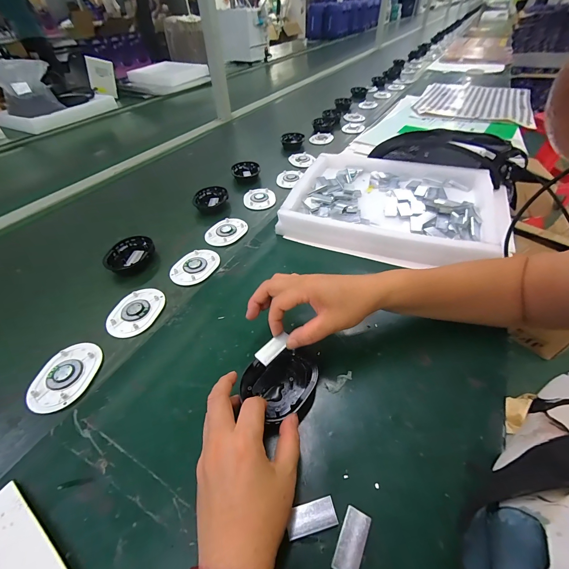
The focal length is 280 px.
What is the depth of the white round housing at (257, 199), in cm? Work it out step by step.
Edge pixels: (243, 199), (276, 199)
True span ≈ 7.5 cm
Span in pixels = 276 − 243 = 33 px
Distance from the camera = focal length × true span ÷ span in pixels = 280 × 7.5 ÷ 33 = 63.6 cm
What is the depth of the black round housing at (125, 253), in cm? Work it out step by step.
Edge pixels: (105, 254), (154, 254)
True span ≈ 8.6 cm
Span in pixels = 154 − 105 = 49 px
Distance from the camera = focal length × true span ÷ span in pixels = 280 × 8.6 ÷ 49 = 49.1 cm
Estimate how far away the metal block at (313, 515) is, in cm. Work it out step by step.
Edge pixels: (287, 527), (335, 510)
True span ≈ 4.2 cm
Span in pixels = √((335 − 287)² + (527 − 510)²) = 51 px
Distance from the camera = focal length × true span ÷ span in pixels = 280 × 4.2 ÷ 51 = 23.1 cm
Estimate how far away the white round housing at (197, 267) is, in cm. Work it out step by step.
Edge pixels: (174, 283), (215, 251)
True span ≈ 9.0 cm
Span in pixels = √((215 − 174)² + (283 − 251)²) = 52 px
Distance from the camera = focal length × true span ÷ span in pixels = 280 × 9.0 ÷ 52 = 48.5 cm
